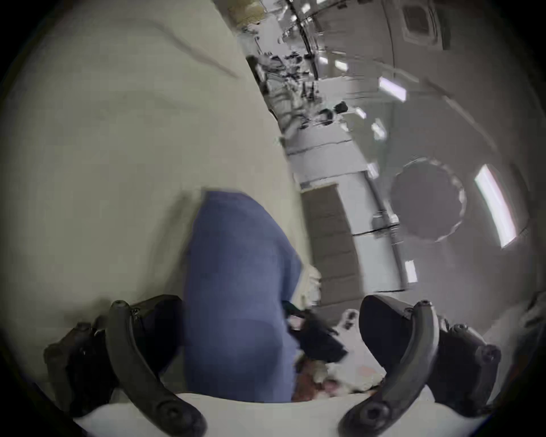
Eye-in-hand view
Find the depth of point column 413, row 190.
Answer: It's 121.0 cm away.
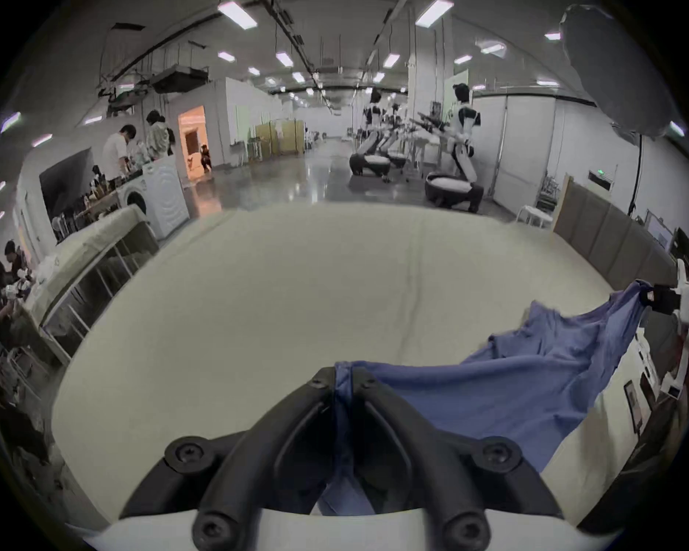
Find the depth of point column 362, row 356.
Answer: It's 32.0 cm away.
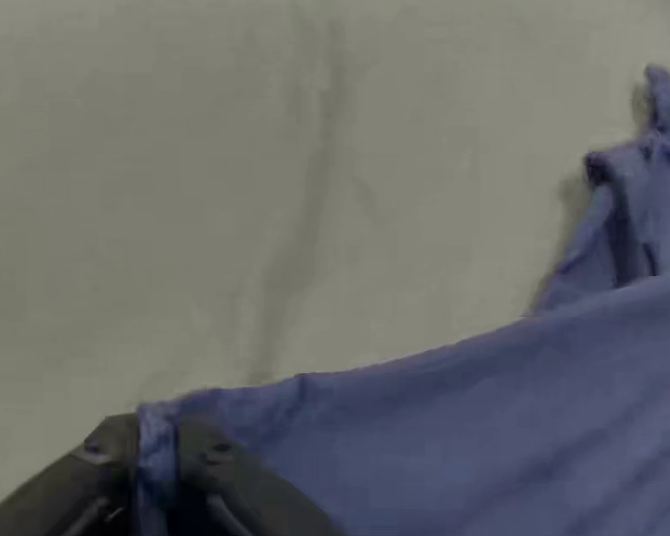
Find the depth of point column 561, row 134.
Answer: It's 33.2 cm away.
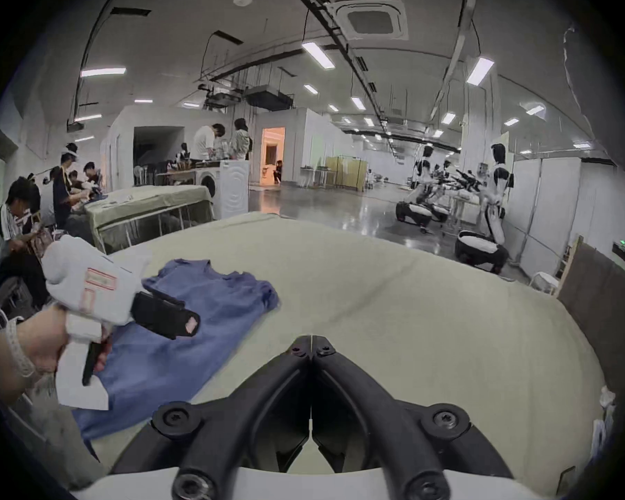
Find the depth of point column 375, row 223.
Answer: It's 330.7 cm away.
